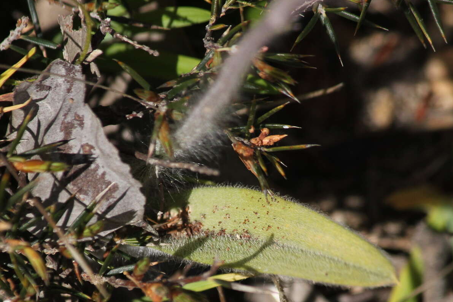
### How wide is the grey weathered leaf @ (77, 150), for grasping purposes? Reply in plain English.
0.023 m or so.

### Edge to edge, how wide is the yellow-green leaf @ (274, 240)? Reply in plain English.
Approximately 0.021 m.

### Depth estimate for the yellow-green leaf @ (274, 240), please. Reply in plain English.
That's 0.168 m.

### How much distance separates the camera from the grey weathered leaf @ (77, 150)? Reply in plain English.
Depth: 0.157 m.

